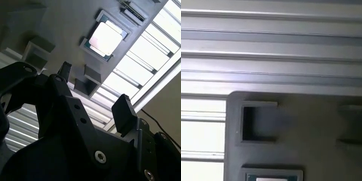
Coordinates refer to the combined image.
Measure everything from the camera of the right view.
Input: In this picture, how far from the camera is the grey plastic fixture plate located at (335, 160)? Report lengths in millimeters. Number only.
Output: 275
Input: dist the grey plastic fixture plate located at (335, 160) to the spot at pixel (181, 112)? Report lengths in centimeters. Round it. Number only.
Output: 16
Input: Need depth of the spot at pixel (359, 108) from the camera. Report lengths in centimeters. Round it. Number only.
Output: 24
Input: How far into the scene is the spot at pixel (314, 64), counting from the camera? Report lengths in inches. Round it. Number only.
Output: 11
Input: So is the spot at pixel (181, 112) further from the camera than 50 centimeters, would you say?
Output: No.
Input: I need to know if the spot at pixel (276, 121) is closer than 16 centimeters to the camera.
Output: No.
